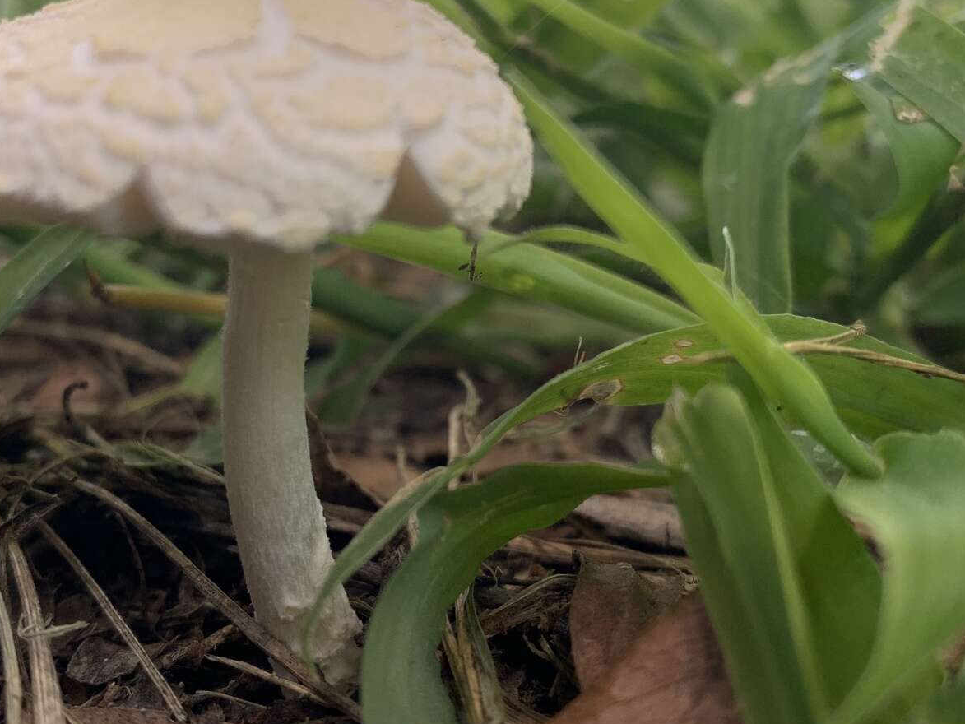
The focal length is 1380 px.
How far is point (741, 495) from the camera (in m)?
0.093
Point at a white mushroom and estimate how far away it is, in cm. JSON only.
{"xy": [220, 167], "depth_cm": 9.3}
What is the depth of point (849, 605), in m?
0.093
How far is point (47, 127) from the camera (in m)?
0.095
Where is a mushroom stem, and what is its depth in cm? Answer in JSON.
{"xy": [277, 456], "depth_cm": 12.2}
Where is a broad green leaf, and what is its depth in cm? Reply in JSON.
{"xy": [702, 363], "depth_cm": 11.8}
